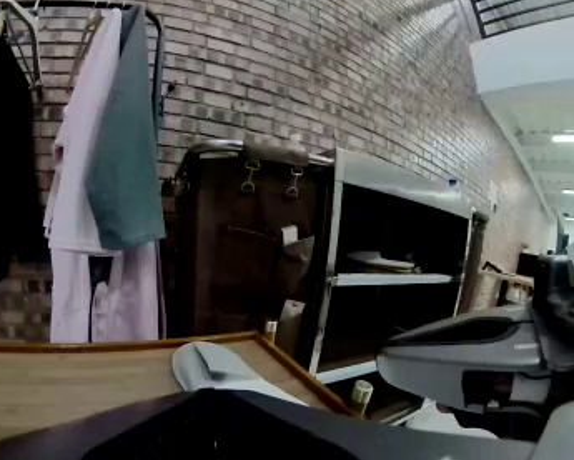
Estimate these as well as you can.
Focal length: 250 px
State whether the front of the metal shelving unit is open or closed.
Open
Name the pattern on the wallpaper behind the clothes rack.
It's not wallpaper; it's brick.
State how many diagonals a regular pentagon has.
A regular pentagon has five diagonals.
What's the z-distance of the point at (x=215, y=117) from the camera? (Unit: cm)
Somewhere near 89.8 centimeters.
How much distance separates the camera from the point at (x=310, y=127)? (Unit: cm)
That's 114.5 centimeters.
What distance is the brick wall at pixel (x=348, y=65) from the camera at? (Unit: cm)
About 128.5 centimeters.
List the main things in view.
Hanging clothes, brick wall, dark fabric bag on a frame, metal shelves, wooden surface, grey and black robot parts
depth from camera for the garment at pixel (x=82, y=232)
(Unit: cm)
It's roughly 31.3 centimeters from the lens.
